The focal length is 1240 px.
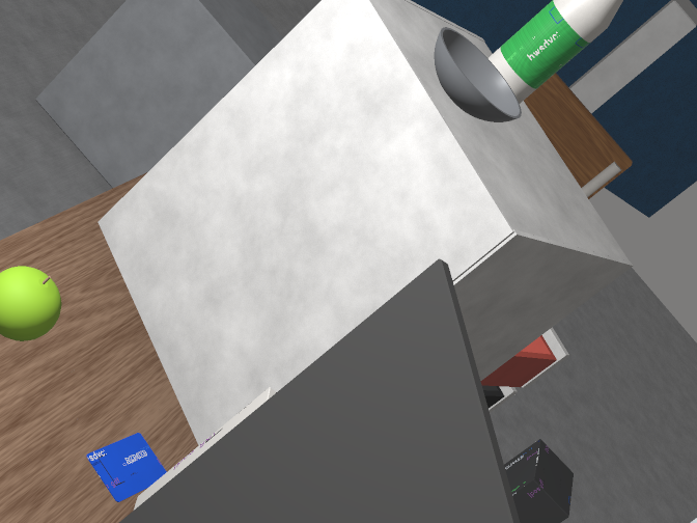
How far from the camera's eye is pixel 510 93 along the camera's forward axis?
4.166 ft

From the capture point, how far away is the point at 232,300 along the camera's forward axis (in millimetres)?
1287

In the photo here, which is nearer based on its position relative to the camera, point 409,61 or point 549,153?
point 409,61

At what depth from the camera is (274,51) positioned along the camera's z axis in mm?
1291

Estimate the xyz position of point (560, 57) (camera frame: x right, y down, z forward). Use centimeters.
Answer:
(22.3, -21.4, 129.6)

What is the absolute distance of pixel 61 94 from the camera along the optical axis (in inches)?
112.04

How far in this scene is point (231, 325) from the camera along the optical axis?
1285 mm

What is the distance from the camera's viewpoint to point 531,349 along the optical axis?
1539 millimetres

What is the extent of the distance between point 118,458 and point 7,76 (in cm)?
185.7

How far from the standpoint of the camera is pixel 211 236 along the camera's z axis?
51.75 inches

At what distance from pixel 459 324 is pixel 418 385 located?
42 mm

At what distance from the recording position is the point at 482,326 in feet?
4.160

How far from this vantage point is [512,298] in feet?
4.067

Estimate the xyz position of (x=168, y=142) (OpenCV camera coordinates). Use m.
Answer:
(-0.404, -0.267, 2.796)

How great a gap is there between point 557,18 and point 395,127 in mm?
228

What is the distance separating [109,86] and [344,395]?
217.1cm

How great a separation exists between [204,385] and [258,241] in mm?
162

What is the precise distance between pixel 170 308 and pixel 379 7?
1.277 ft

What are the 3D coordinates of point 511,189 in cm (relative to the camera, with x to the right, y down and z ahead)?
(15.6, -6.9, 118.2)
